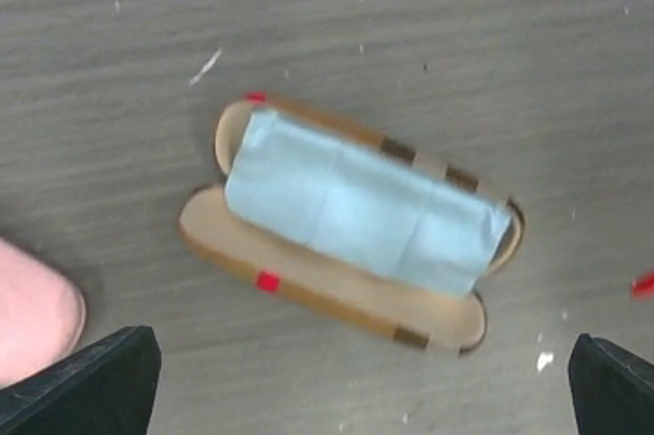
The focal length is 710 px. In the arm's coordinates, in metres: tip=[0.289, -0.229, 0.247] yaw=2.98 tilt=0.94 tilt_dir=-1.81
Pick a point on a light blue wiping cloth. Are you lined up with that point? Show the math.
Light blue wiping cloth: pixel (305, 183)
Spot straight below the gripper: (313, 319)
Gap right in the image ≈ -0.007 m
Gap up in the image ≈ 0.068 m
Image right, in the arm's axes = (cos(yaw), sin(yaw)) = (cos(2.98), sin(2.98)) = (-0.987, 0.161)
Image up, in the arm's axes = (-sin(yaw), cos(yaw)) = (-0.161, -0.987)
Move = gap right · image right + gap up · image up = -0.007 · (-0.987, 0.161) + 0.068 · (-0.161, -0.987) = (-0.004, -0.068) m
New position = tip + move = (0.289, -0.229) + (-0.004, -0.068) = (0.285, -0.297) m
Length of the move = √((-0.004)² + (-0.068)²) = 0.068 m
Lined up (within 0.02 m)? 0.068 ≥ 0.02, so no
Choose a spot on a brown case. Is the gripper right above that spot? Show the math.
Brown case: pixel (413, 316)
Spot straight below the gripper: (313, 319)
Gap right in the image ≈ 0.046 m
Gap up in the image ≈ 0.003 m
Image right, in the arm's axes = (cos(yaw), sin(yaw)) = (cos(2.98), sin(2.98)) = (-0.987, 0.161)
Image up, in the arm's axes = (-sin(yaw), cos(yaw)) = (-0.161, -0.987)
Move = gap right · image right + gap up · image up = 0.046 · (-0.987, 0.161) + 0.003 · (-0.161, -0.987) = (-0.046, 0.004) m
New position = tip + move = (0.289, -0.229) + (-0.046, 0.004) = (0.243, -0.225) m
Length of the move = √((-0.046)² + 0.004²) = 0.046 m
Lined up (within 0.02 m)? 0.046 ≥ 0.02, so no
